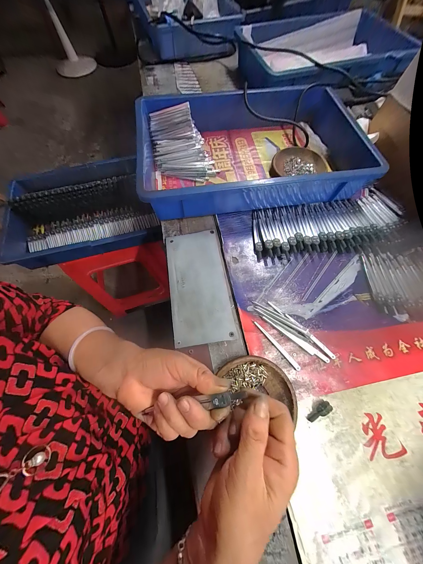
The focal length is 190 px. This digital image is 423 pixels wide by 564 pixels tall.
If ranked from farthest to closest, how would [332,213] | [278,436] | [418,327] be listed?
[332,213] → [418,327] → [278,436]

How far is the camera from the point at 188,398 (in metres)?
0.18

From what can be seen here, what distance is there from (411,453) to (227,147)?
61.8 cm

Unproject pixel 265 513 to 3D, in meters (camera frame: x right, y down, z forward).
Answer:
(0.040, 0.169, 0.141)

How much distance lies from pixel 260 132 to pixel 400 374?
22.33 inches

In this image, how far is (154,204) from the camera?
0.32m

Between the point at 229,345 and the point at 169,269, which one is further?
the point at 169,269

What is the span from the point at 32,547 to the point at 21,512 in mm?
25

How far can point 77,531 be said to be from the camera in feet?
0.56

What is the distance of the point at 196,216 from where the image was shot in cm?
38.1

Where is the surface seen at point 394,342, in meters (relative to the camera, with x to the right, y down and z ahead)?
(0.283, 0.093, 0.298)

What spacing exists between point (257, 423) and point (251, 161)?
488 mm

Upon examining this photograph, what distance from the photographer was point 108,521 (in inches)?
8.85

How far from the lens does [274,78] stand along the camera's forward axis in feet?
1.52

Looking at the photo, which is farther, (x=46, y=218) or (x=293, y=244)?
(x=46, y=218)

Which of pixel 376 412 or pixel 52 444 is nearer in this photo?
pixel 52 444

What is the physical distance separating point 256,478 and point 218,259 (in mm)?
278

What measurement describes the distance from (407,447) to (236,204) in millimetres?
429

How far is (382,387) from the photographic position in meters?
0.27

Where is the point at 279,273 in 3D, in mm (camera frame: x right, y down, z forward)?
(121, -15, 341)

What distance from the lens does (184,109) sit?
417mm

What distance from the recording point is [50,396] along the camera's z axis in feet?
0.65

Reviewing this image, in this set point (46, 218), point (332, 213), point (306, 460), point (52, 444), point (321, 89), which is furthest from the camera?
point (46, 218)
